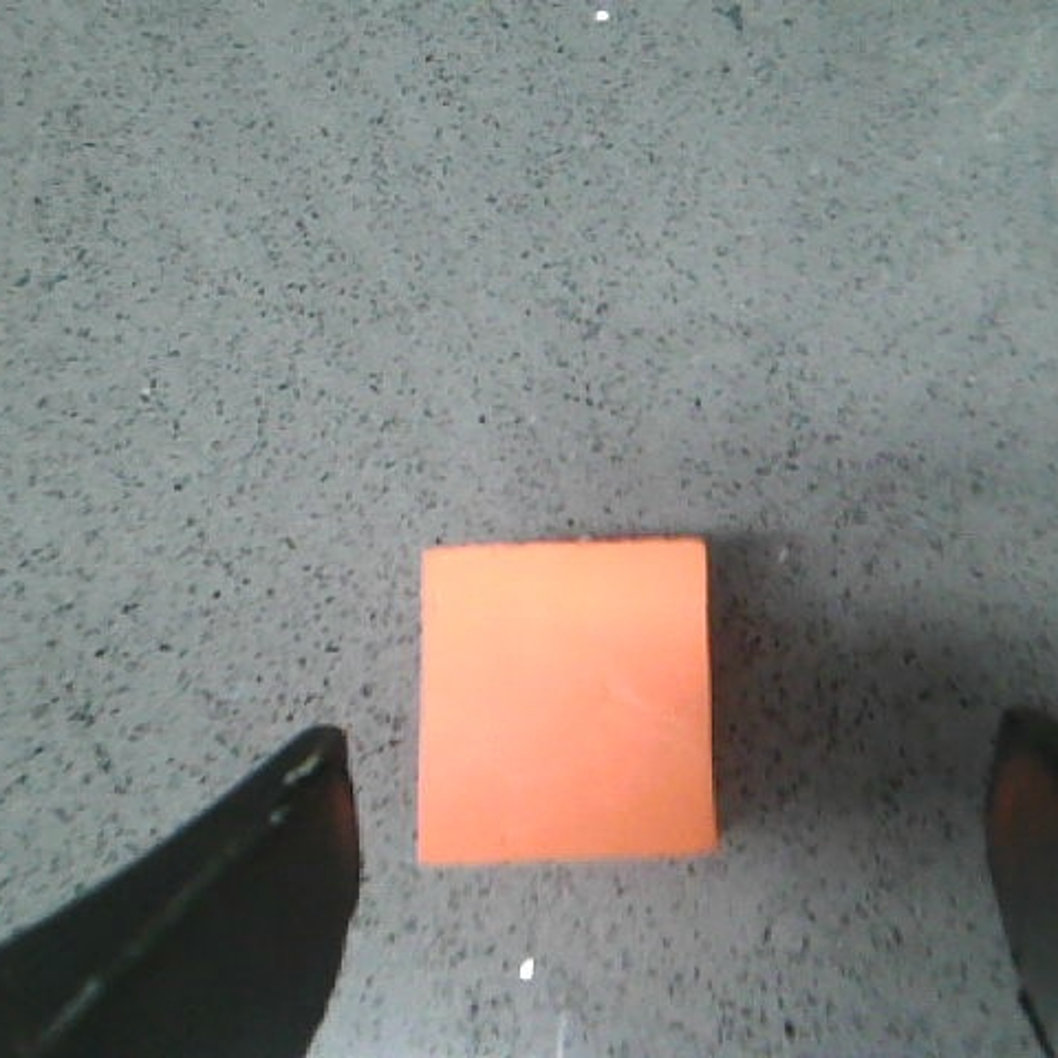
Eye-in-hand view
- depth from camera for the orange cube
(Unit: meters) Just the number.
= 0.221
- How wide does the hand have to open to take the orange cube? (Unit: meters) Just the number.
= 0.058
